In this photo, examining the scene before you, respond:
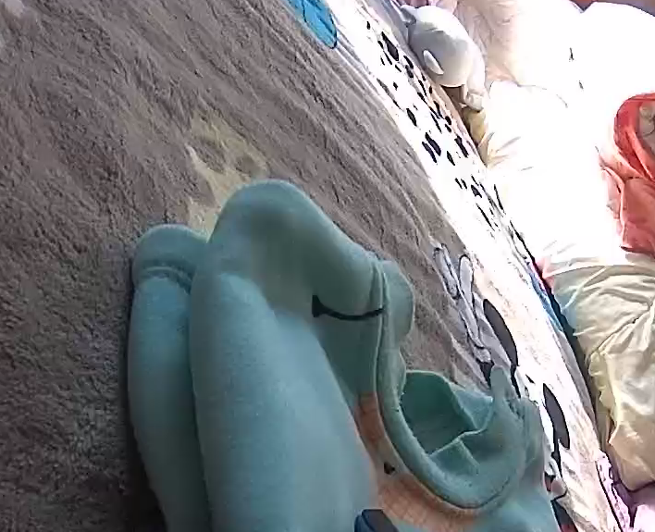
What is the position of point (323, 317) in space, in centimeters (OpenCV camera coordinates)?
(-0.1, 1.2, 16.6)

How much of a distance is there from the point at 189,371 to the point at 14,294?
0.138 feet

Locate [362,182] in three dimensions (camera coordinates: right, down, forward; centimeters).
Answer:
(2.0, -4.8, 39.6)

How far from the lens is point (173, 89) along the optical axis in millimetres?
258

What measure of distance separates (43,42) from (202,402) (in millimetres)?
132

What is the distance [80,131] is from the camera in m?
0.19

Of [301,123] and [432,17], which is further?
[432,17]

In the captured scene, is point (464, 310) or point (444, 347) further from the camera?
point (464, 310)

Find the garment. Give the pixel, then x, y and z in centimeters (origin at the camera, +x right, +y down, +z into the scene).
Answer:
[257, 417], at (-1.3, 2.9, 12.9)

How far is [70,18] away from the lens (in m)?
0.21

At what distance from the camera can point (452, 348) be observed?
41.7cm

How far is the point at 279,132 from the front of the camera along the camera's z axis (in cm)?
33.1

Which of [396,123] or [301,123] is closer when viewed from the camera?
[301,123]

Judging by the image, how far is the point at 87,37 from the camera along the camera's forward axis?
21.8cm

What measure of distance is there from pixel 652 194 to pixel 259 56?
71.6 centimetres

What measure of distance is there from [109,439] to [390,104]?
0.52m

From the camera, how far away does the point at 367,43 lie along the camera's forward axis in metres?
0.67

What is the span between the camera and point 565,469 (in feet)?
1.79
